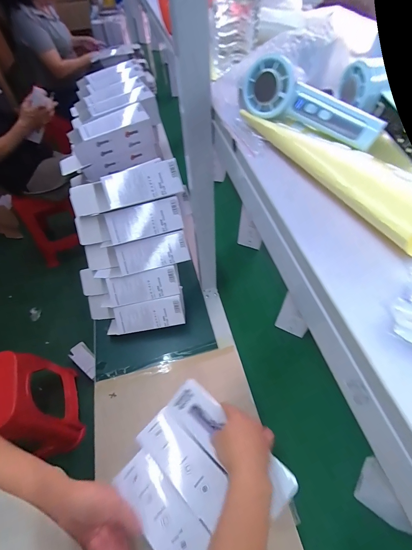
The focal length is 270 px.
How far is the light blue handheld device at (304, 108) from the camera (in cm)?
28.0
